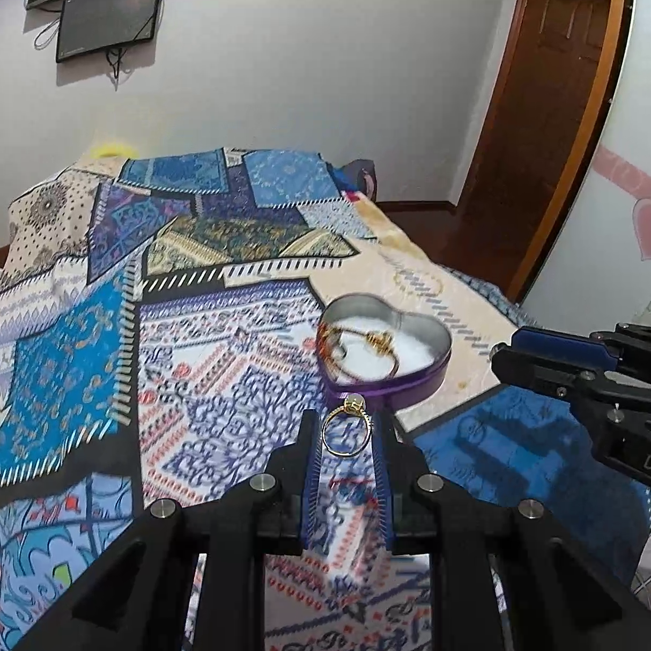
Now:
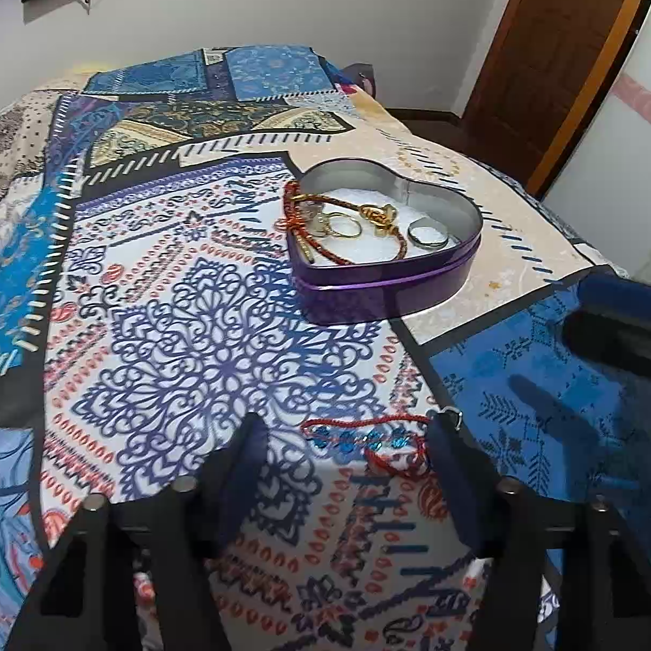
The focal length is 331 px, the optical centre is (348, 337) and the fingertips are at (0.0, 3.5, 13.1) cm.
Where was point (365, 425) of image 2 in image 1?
[371, 482]
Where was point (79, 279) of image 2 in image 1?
[155, 372]
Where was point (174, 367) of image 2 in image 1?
[240, 443]
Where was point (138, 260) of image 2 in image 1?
[201, 363]
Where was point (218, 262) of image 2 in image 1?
[264, 371]
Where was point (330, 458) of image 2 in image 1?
[349, 502]
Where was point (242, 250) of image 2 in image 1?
[281, 362]
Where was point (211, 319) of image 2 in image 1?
[264, 413]
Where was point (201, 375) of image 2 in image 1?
[260, 450]
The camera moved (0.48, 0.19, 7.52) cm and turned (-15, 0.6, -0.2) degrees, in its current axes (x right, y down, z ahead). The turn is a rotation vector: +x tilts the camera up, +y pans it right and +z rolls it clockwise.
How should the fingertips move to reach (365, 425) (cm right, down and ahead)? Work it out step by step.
In image 1: (371, 482)
Lens distortion: too large to triangulate
Depth by eye ≈ 12.6 cm
Right of the camera ≈ 0.7 cm
Down from the camera ≈ 3.5 cm
From the fingertips = (right, down, depth) - fingertips = (0.7, 3.5, 12.6) - (0.0, 3.5, 13.1) = (0.7, 0.0, -0.5) cm
Between the fingers? yes
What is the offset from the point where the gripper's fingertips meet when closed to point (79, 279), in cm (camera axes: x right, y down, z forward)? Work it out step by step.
In image 1: (155, 372)
Lens distortion: too large to triangulate
Depth by eye ≈ 13.7 cm
Right of the camera ≈ -15.0 cm
Down from the camera ≈ -3.2 cm
From the fingertips = (right, down, depth) - fingertips = (-15.0, -3.2, 13.7) - (0.0, 3.5, 13.1) = (-15.0, -6.7, 0.6) cm
Between the fingers? no
